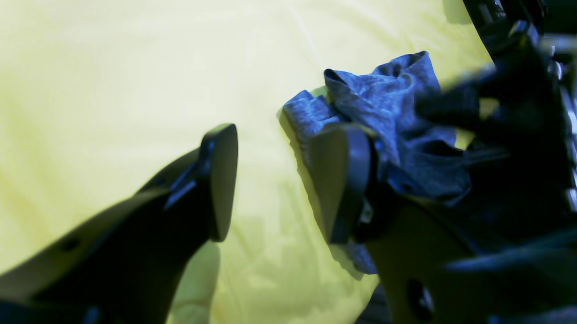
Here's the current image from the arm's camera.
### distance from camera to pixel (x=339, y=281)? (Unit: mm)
248

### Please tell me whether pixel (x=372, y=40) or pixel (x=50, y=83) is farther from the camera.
pixel (x=372, y=40)

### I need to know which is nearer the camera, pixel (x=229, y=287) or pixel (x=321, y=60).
pixel (x=229, y=287)

